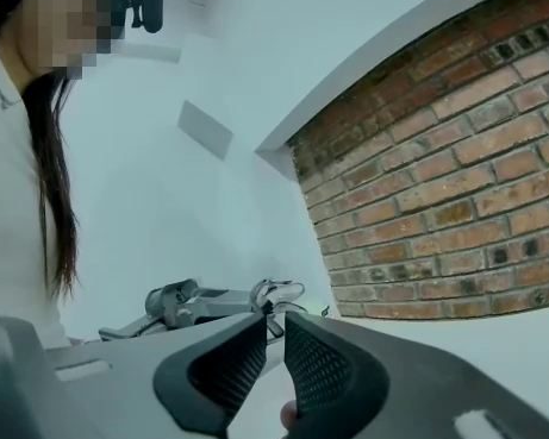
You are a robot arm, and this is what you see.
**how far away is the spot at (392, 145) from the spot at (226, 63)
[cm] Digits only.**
74.3

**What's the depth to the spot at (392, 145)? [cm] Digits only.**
40.0

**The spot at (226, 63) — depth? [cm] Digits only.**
63.1

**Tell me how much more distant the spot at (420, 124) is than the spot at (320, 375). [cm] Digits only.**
26.8

